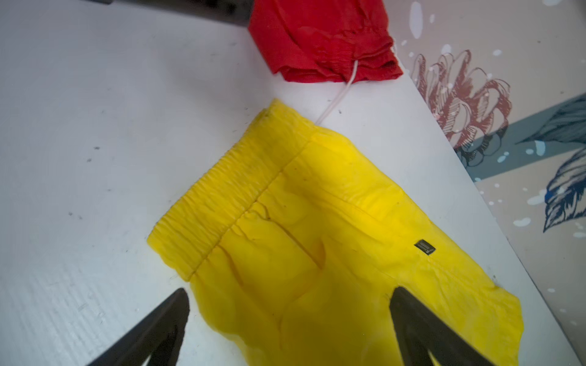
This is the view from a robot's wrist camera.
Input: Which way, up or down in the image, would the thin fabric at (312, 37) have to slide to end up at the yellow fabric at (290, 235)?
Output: down
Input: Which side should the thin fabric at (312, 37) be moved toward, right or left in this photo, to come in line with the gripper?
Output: left
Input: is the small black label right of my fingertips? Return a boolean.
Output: true
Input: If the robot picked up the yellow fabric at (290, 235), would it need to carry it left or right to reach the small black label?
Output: right
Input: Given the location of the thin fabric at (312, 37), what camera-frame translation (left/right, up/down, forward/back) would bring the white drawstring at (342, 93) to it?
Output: 0.056 m left, 0.056 m up, 0.049 m back
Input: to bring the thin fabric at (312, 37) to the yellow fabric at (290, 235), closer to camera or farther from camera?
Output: closer
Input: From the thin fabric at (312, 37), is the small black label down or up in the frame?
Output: down
